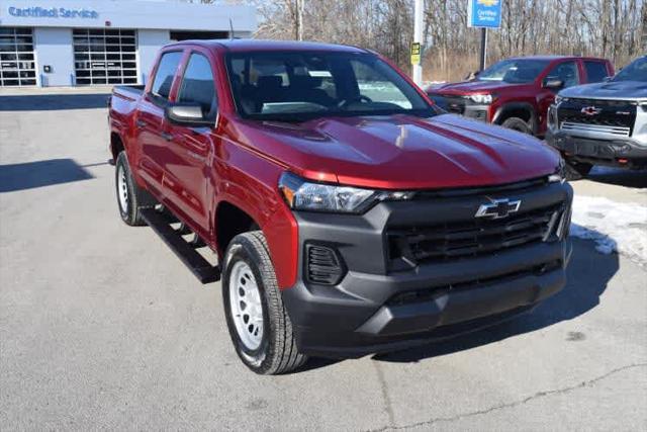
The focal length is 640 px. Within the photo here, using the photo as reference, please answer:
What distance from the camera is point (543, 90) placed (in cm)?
1099

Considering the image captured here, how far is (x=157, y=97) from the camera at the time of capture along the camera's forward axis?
225 inches

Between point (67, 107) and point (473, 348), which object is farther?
point (67, 107)

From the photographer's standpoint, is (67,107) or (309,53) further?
(67,107)

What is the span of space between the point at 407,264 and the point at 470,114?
26.6ft

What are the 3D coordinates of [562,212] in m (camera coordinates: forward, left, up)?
(3.64, -1.36, 0.02)

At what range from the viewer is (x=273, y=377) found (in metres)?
3.68

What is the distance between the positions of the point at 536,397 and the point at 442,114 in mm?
2115

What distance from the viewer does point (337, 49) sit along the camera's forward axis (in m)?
5.05

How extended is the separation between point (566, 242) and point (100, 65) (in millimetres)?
38814

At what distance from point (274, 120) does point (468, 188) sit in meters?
1.42

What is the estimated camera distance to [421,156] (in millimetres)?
3289

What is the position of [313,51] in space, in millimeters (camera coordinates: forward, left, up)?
(4852, 73, 1246)

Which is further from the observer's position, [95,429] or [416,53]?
[416,53]

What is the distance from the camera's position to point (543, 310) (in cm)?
461

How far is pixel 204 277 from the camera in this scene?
4.28 m

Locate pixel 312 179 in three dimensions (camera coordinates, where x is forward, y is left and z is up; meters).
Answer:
(3.09, 0.05, 0.18)

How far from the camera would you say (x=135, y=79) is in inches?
1553

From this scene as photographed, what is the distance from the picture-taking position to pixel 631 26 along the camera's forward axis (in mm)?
32688

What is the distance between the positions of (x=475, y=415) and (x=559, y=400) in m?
0.51

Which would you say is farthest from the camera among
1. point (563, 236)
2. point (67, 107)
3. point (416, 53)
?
point (67, 107)

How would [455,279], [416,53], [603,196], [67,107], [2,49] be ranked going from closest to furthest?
[455,279] < [603,196] < [416,53] < [67,107] < [2,49]

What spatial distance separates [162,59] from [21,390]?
3.45 m
